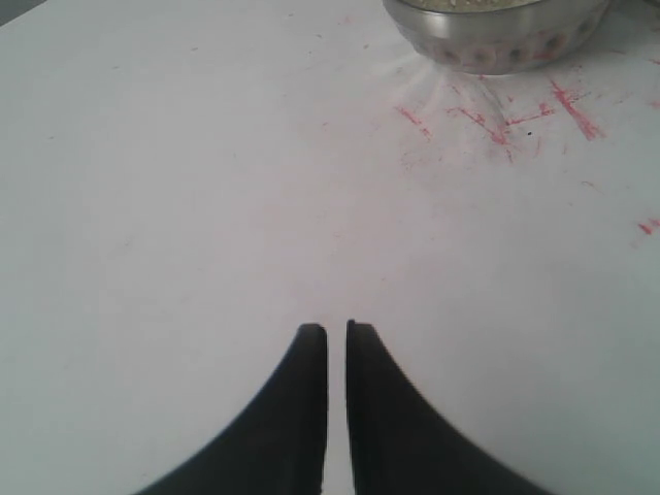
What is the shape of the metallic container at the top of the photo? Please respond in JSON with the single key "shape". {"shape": "round"}
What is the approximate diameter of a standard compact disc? A standard compact disc is approximately 12 centimetres in diameter.
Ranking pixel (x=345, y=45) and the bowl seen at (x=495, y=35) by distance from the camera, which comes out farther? pixel (x=345, y=45)
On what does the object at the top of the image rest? The metal bowl rests on a whitish surface with red marks.
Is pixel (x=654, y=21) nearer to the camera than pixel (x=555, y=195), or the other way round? pixel (x=555, y=195)
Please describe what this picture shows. The picture shows a shiny metal bowl at the top of a pale surface with scattered red marks, with two dark gripper fingers visible at the bottom.
